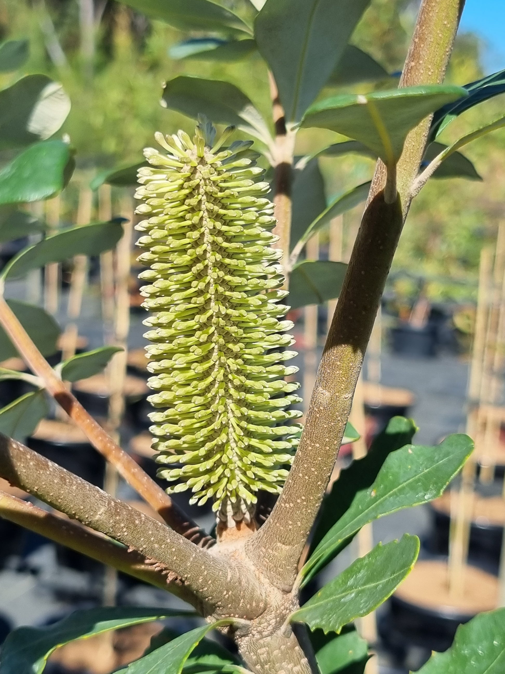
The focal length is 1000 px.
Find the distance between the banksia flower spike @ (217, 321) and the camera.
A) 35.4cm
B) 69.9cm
A)

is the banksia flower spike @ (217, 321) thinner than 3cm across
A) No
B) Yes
A)

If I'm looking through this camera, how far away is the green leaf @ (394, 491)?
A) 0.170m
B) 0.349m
B)

